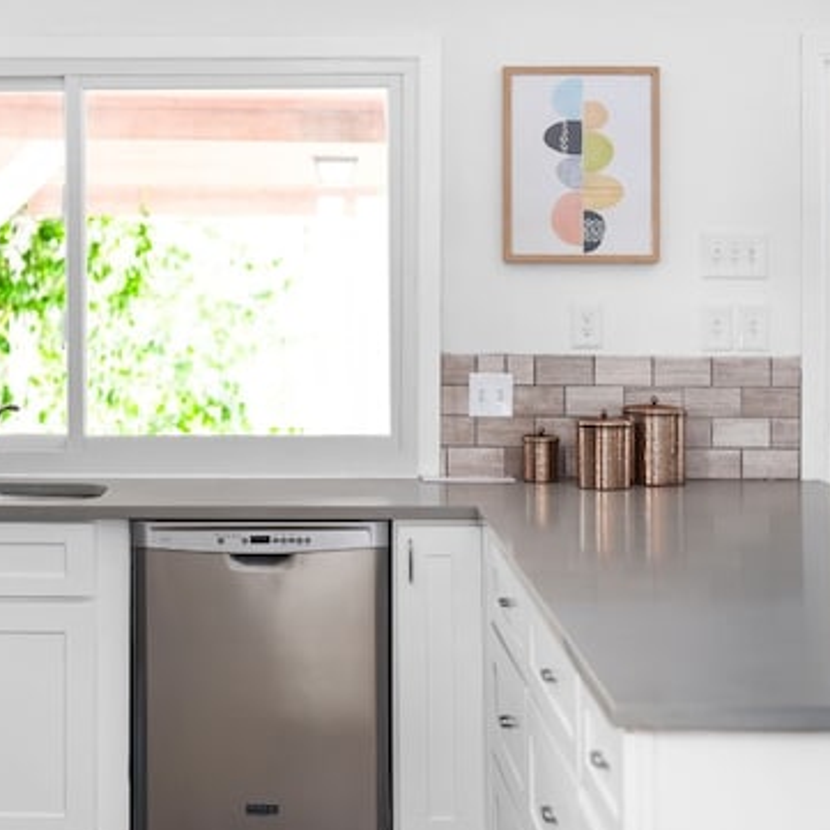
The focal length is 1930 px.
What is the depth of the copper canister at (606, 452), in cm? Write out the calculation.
Edge pixels: (604, 412), (604, 492)
Real span ≈ 18.3 cm
Apparent span = 492 - 412 = 80 px
Depth = focal length · real span / apparent span = 1930 · 18.3 / 80 = 441.5 cm
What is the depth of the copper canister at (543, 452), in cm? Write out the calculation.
Edge pixels: (540, 428), (540, 484)
Real span ≈ 13.2 cm
Apparent span = 484 - 428 = 56 px
Depth = focal length · real span / apparent span = 1930 · 13.2 / 56 = 454.9 cm
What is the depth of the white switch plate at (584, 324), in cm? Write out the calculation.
Edge pixels: (588, 304), (587, 350)
Real span ≈ 11.2 cm
Apparent span = √((588 - 587)² + (350 - 304)²) = 46 px
Depth = focal length · real span / apparent span = 1930 · 11.2 / 46 = 469.9 cm
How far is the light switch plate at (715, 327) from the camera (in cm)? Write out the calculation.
Edge pixels: (716, 306), (716, 353)
Real span ≈ 11.4 cm
Apparent span = 353 - 306 = 47 px
Depth = focal length · real span / apparent span = 1930 · 11.4 / 47 = 468.1 cm
